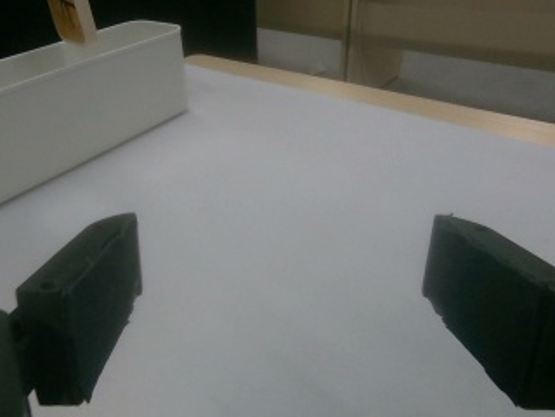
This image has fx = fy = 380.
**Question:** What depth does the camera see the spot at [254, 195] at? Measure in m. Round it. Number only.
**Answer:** 0.32

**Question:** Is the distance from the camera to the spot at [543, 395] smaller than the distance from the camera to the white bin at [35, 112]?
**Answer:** Yes

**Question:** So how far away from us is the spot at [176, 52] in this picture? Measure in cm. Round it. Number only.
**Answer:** 41

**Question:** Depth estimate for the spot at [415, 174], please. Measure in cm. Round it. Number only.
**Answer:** 34

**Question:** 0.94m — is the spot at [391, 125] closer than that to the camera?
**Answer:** Yes

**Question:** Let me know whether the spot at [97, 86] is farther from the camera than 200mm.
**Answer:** Yes

